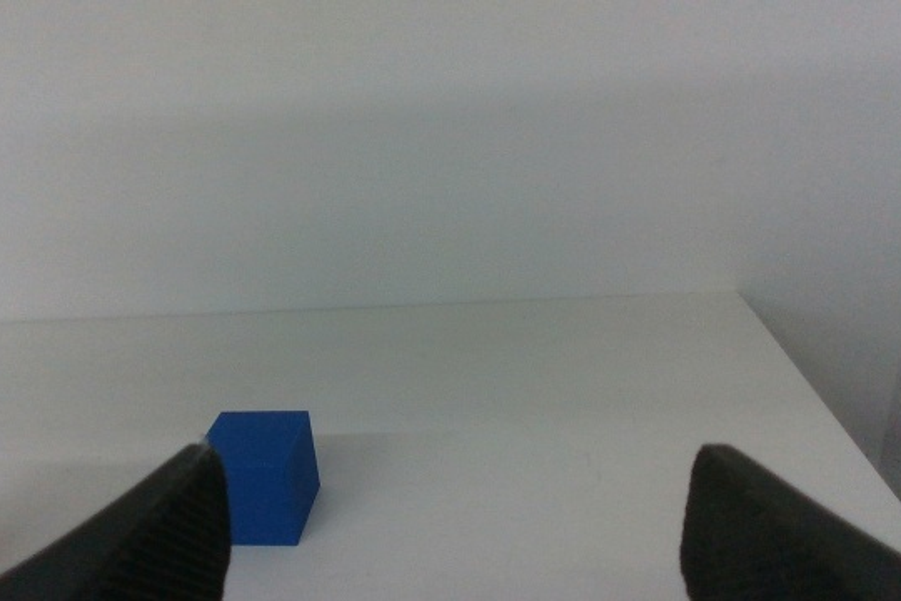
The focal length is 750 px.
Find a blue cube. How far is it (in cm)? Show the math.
Pixel: (266, 476)
Edge pixels: (255, 412), (278, 545)
Size in pixels = sqrt((278 - 255)^2 + (545 - 412)^2) = 135 px
Real size ≈ 7.1 cm
Depth = focal length * real size / size in pixels = 750 * 7.1 / 135 = 39.4 cm
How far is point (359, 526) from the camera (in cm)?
39.8
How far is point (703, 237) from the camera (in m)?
0.617
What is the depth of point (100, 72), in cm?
59.9
